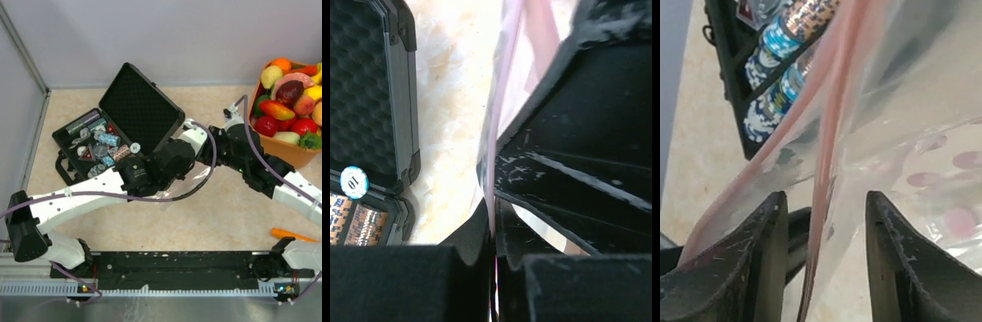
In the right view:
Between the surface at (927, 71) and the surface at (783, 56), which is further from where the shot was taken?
the surface at (783, 56)
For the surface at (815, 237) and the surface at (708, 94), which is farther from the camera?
the surface at (708, 94)
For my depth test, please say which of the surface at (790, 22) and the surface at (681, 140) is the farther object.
the surface at (681, 140)
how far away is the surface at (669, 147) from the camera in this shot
80.7 cm
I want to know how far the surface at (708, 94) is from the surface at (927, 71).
38.2 cm
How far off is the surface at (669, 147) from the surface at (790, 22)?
45.1 cm
